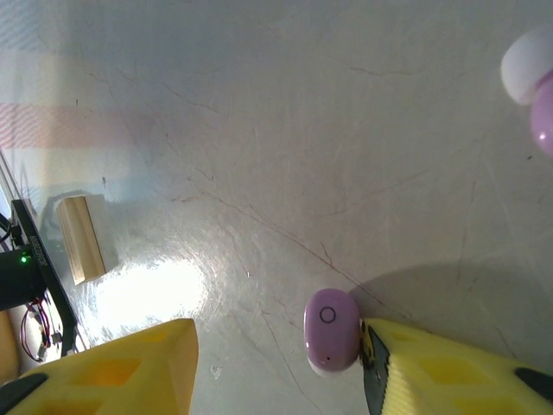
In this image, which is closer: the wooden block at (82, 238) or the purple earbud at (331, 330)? purple earbud
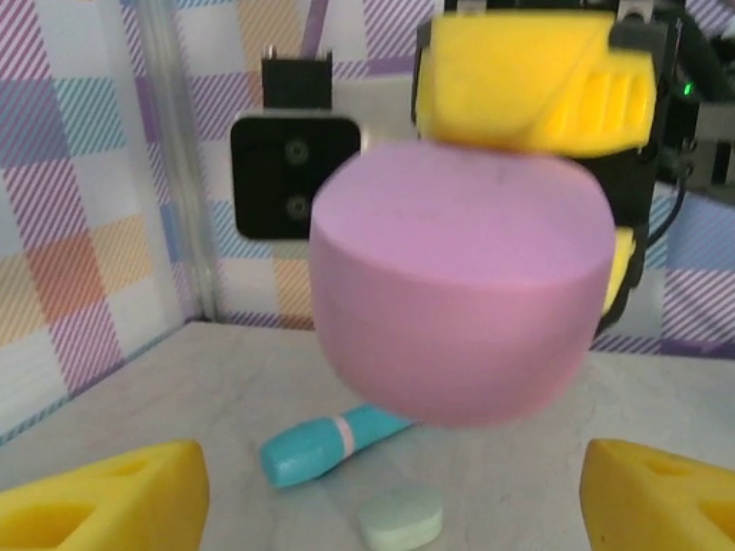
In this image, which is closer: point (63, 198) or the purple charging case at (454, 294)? purple charging case at (454, 294)
